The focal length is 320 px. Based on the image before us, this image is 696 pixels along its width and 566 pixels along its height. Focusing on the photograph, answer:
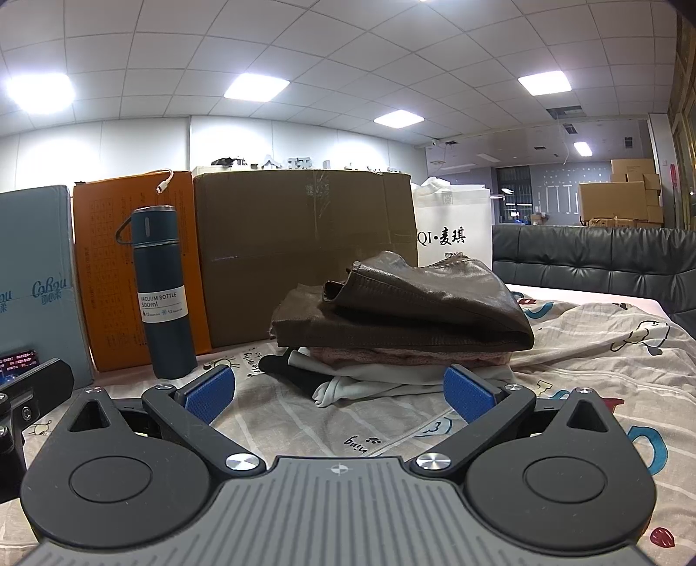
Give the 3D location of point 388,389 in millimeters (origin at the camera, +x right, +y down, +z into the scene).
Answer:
(50, 97, 306)

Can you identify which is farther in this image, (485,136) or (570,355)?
(485,136)

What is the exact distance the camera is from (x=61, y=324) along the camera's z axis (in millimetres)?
314

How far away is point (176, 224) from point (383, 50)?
122.91 inches

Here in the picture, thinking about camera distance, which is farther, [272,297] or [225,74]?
[225,74]

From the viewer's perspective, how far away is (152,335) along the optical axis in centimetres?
37.3

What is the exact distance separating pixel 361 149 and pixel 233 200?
5.123 meters

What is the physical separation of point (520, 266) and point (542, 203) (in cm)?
519.4

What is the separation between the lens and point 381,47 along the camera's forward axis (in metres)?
2.428

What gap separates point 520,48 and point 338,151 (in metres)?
3.244

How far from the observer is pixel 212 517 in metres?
0.040

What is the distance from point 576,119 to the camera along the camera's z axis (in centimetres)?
341.3

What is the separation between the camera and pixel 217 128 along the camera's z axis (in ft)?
12.194

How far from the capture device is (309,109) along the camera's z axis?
12.803ft

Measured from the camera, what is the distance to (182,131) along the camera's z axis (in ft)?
11.378

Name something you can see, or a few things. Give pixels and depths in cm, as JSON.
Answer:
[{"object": "brown leather garment", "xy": [418, 305], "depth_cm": 27.6}, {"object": "black sofa", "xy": [609, 257], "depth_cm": 114.2}, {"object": "cartoon-print sheet", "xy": [392, 431], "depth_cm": 24.4}, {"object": "white bag", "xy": [455, 231], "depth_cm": 71.2}, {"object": "brown carton", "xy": [305, 253], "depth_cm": 54.4}]

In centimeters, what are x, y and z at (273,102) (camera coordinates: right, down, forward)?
(-80.5, -237.1, 355.6)

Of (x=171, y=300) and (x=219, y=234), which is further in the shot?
(x=219, y=234)
